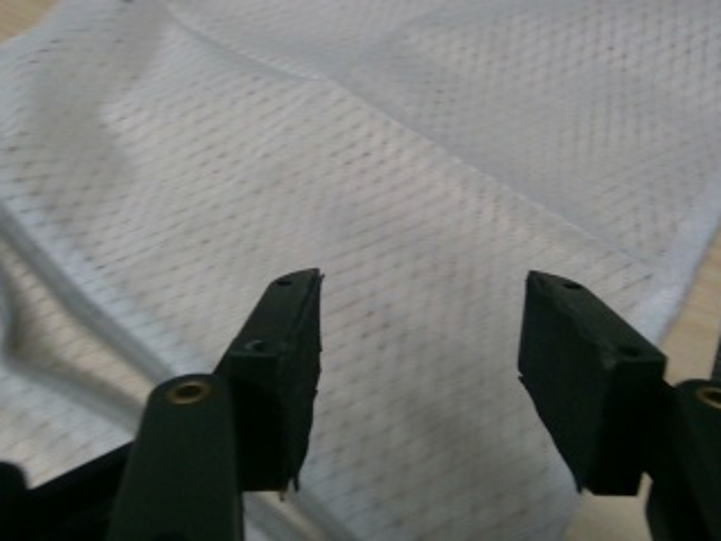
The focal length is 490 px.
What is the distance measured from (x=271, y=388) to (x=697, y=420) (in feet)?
0.186

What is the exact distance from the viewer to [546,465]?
5.16 inches

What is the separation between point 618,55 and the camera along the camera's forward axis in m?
0.211

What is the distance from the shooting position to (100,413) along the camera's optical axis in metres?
0.141

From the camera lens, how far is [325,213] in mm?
175

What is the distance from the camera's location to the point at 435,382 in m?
0.144

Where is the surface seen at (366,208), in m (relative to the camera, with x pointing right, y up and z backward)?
(0.002, 0.022, -0.175)

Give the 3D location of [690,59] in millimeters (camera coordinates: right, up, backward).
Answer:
(141, 90, -204)

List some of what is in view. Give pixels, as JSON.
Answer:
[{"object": "mesh", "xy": [370, 213]}]

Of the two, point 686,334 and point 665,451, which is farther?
point 686,334

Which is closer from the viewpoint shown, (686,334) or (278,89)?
(686,334)

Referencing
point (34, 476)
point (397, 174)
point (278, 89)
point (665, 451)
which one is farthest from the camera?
point (278, 89)

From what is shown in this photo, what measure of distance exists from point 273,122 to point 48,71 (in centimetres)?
10.5

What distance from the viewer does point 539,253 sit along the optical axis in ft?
0.539

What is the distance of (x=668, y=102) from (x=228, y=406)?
215 millimetres

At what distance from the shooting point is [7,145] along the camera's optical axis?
0.169 m

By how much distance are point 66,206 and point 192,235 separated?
4.4cm

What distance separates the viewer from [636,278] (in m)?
0.161
